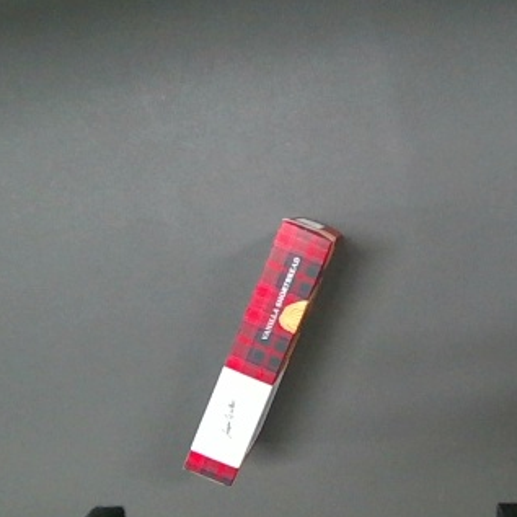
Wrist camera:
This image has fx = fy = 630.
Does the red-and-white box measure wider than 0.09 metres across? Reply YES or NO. NO
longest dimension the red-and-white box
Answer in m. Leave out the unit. 0.221
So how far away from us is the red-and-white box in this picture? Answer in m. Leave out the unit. 0.484
